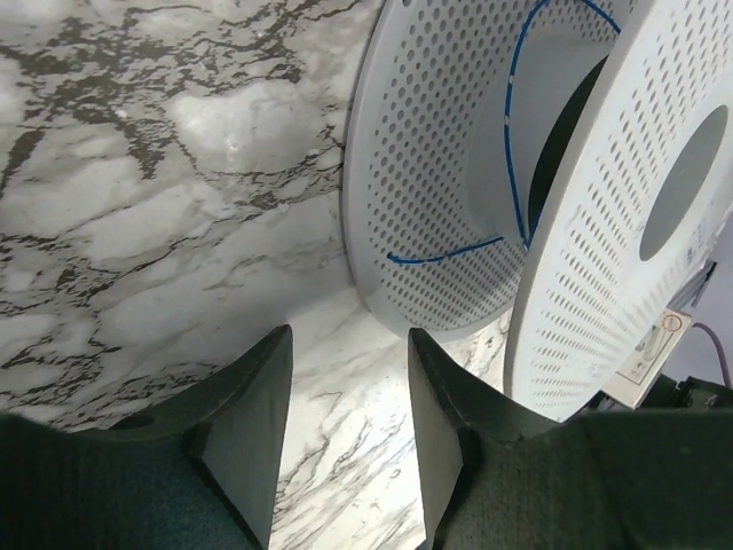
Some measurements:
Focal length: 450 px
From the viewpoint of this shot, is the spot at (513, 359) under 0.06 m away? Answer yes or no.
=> no
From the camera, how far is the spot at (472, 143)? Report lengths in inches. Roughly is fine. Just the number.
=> 7
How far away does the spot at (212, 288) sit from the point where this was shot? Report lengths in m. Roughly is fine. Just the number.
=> 0.12
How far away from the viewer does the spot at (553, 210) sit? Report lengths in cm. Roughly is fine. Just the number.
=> 9
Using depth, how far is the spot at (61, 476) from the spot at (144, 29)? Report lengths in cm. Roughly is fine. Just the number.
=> 8
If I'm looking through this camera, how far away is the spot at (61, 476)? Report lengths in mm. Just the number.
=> 42
